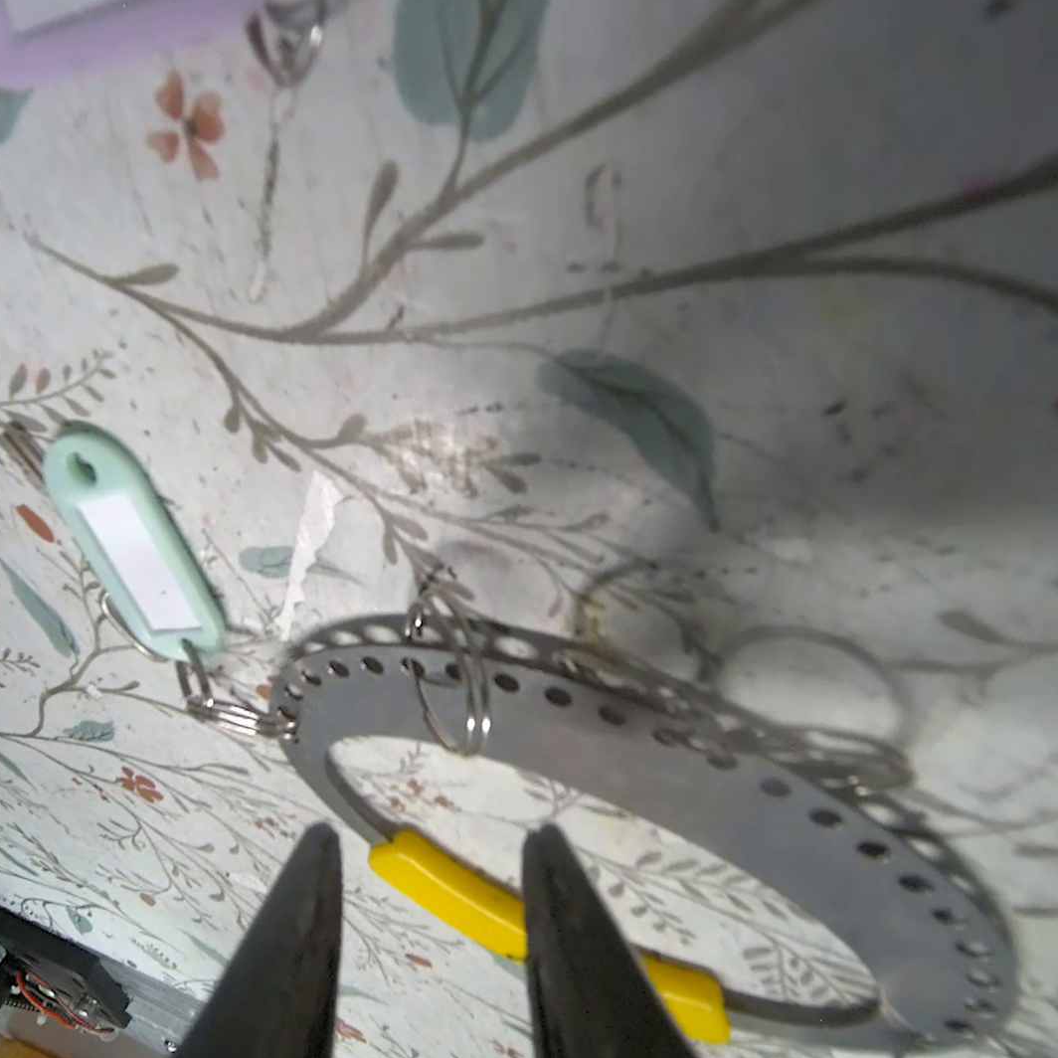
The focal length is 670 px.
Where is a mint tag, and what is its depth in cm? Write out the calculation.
Location: (135, 544)
Edges: (65, 425), (201, 666)
Size in pixels = √((201 - 65)² + (666 - 425)²) = 277 px
Real size ≈ 5.1 cm
Depth = focal length × real size / size in pixels = 670 × 5.1 / 277 = 12.3 cm
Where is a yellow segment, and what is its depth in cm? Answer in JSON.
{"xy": [446, 890], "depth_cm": 14.8}
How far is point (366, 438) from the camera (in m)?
0.09
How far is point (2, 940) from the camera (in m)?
0.37
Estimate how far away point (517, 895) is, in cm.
14.9
